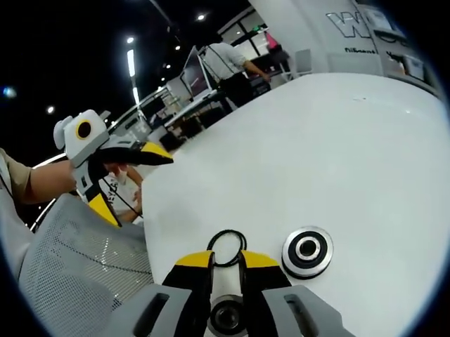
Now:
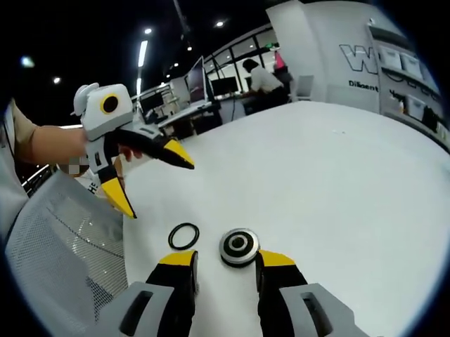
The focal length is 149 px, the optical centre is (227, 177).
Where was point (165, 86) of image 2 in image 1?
[163, 90]
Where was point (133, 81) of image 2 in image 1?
[129, 92]
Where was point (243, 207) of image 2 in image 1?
[292, 197]
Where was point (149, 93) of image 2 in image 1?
[148, 99]
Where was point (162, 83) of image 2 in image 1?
[159, 88]
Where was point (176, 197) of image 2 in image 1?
[203, 199]
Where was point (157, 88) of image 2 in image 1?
[155, 93]
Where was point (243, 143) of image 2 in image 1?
[264, 124]
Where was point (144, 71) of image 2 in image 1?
[138, 80]
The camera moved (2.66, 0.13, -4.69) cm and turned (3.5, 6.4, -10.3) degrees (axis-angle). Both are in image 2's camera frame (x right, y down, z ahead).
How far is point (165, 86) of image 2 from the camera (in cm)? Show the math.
In image 1: (163, 90)
Lens distortion: too large to triangulate
Depth ≈ 414.8 cm
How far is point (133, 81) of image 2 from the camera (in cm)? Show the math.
In image 1: (129, 92)
Lens distortion: too large to triangulate
Depth ≈ 302.5 cm
